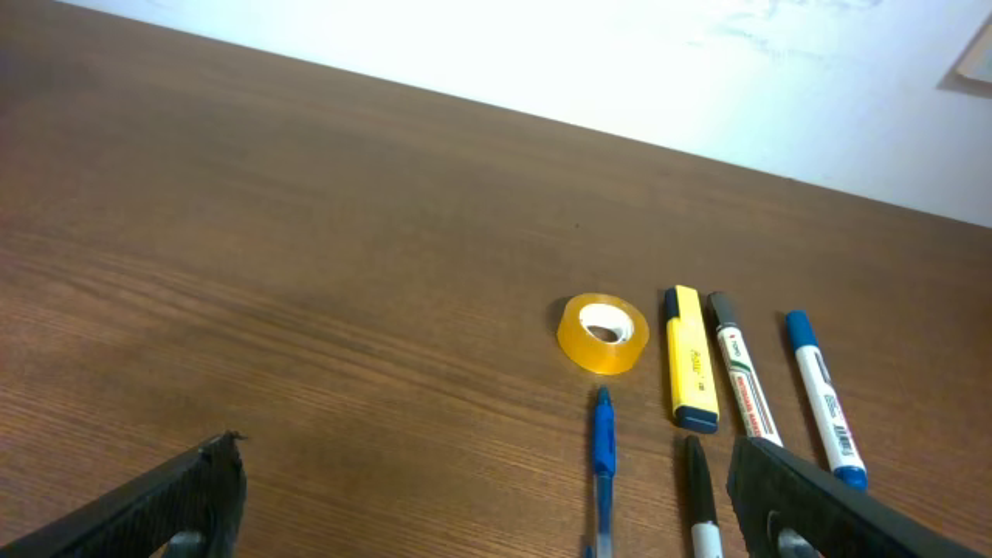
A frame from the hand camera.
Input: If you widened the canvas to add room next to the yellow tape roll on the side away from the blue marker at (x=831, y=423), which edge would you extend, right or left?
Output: left
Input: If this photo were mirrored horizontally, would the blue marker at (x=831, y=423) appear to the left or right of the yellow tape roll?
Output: left
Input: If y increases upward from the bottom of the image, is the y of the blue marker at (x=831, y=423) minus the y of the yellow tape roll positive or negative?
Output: negative
